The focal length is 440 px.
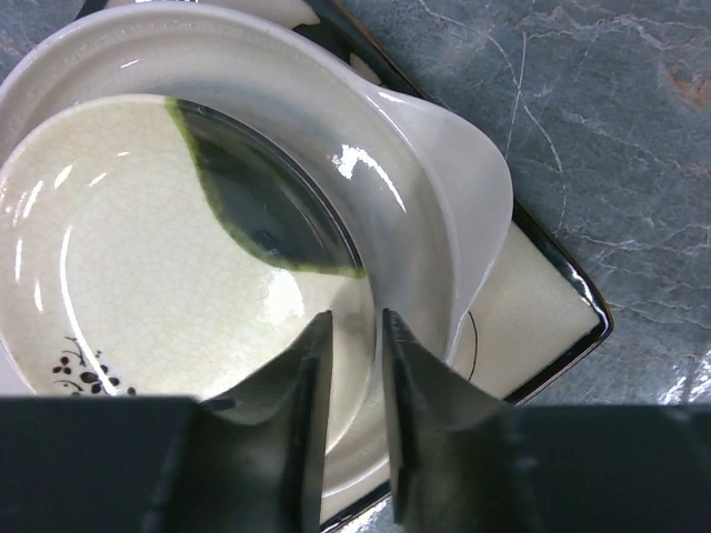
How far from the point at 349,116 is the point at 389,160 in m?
0.018

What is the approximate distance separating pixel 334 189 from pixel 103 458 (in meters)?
0.122

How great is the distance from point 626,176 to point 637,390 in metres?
0.086

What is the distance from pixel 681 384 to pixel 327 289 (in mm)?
144

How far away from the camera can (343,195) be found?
14.7 centimetres

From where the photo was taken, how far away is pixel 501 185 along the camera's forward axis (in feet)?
0.403

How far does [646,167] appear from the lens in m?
0.150

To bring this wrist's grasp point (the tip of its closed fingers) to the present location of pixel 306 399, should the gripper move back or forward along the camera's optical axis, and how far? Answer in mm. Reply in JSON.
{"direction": "back", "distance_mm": 54}

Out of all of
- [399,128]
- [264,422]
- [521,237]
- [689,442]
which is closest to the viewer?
[689,442]

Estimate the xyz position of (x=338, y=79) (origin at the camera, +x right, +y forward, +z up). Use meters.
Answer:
(-0.007, 0.121, 0.053)

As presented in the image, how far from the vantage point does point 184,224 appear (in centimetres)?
15.0

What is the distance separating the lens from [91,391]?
17.3 centimetres

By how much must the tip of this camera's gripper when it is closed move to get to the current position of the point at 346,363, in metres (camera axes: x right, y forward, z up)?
(-0.004, 0.004, -0.015)

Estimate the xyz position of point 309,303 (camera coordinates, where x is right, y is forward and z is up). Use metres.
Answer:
(-0.018, 0.151, -0.012)

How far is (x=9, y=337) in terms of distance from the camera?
0.533 ft

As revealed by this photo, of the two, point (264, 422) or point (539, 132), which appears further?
point (539, 132)

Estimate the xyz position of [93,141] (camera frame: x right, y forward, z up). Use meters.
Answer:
(-0.087, 0.140, 0.041)

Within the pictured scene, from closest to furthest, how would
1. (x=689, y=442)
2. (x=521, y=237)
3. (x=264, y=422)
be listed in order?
(x=689, y=442) < (x=264, y=422) < (x=521, y=237)

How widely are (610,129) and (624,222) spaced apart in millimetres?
34

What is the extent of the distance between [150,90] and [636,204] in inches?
6.88

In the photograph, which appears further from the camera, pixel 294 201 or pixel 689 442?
pixel 294 201

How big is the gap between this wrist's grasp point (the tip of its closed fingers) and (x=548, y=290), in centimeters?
6.7

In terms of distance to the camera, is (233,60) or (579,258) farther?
(579,258)

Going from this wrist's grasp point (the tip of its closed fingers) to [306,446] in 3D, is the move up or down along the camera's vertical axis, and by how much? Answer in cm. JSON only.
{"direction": "down", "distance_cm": 2.2}

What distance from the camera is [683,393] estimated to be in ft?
0.555

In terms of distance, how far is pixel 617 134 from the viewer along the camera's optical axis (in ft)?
0.490

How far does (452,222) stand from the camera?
0.421 ft
